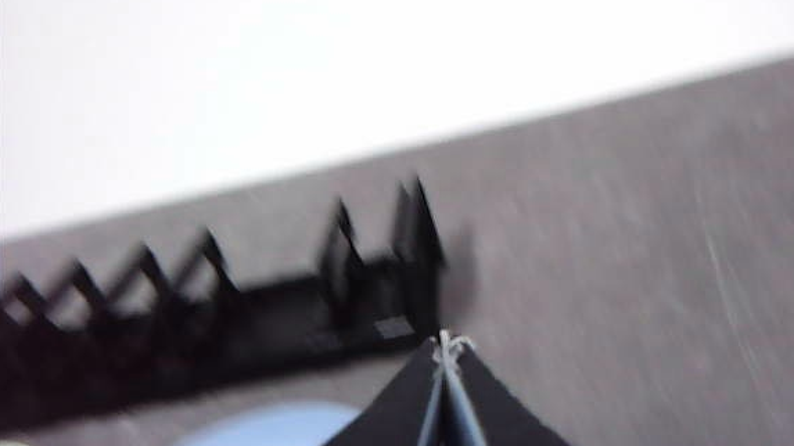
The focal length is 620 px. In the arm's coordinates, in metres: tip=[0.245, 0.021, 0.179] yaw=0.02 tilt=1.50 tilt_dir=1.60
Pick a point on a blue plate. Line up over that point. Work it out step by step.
Blue plate: at (261, 435)
Where the gripper would land: below the image
Gap right in the image ≈ -0.148 m
Gap up in the image ≈ 0.173 m
Image right, in the arm's axes = (cos(yaw), sin(yaw)) = (cos(0.02), sin(0.02)) = (1.000, 0.020)
Image up, in the arm's axes = (-sin(yaw), cos(yaw)) = (-0.020, 1.000)
Move = gap right × image right + gap up × image up = -0.148 × (1.000, 0.020) + 0.173 × (-0.020, 1.000) = (-0.151, 0.170) m
Goal = tip + move = (0.245, 0.021) + (-0.151, 0.170) = (0.094, 0.191) m
Distance to move = √((-0.151)² + 0.170²) = 0.227 m
Lined up before the move (within 0.02 m)? 0.227 ≥ 0.02, so no
